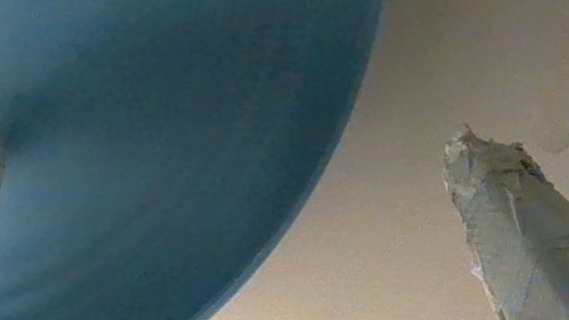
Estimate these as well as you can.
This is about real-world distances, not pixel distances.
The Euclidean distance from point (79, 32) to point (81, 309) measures 59 mm.
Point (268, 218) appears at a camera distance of 116 mm.
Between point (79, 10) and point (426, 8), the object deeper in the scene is point (426, 8).
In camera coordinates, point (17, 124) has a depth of 125 mm.
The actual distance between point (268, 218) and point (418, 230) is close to 51 mm.
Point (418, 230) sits 153 mm from the camera.
